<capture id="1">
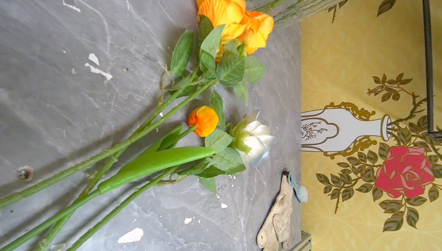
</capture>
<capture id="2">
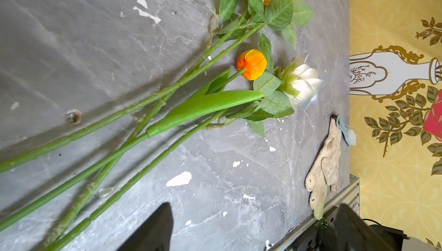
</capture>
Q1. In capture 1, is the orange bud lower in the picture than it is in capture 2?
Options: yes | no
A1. yes

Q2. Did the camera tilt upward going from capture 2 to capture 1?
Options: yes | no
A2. yes

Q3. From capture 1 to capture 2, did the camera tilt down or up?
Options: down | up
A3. down

